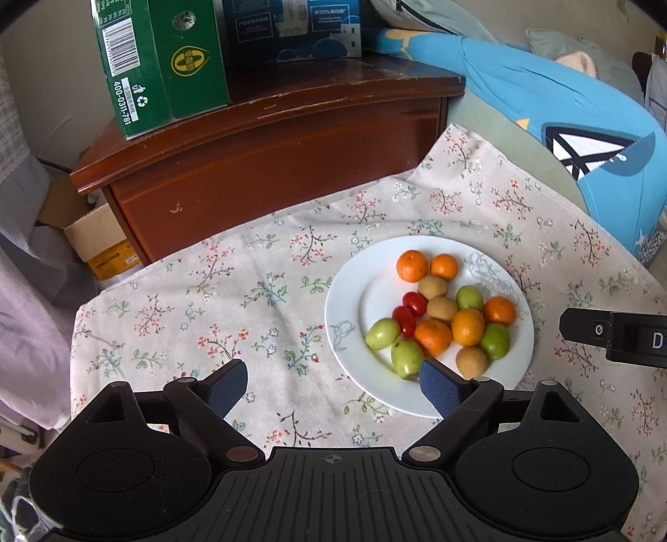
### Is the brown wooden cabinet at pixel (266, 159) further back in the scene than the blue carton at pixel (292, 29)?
No

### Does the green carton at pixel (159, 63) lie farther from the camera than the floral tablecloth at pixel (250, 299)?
No

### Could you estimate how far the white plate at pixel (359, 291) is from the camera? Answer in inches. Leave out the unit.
11.9

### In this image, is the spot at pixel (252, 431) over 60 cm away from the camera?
No

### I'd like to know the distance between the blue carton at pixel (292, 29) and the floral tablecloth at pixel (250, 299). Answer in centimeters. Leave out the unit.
45.3

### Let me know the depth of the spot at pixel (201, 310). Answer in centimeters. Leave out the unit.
30.8

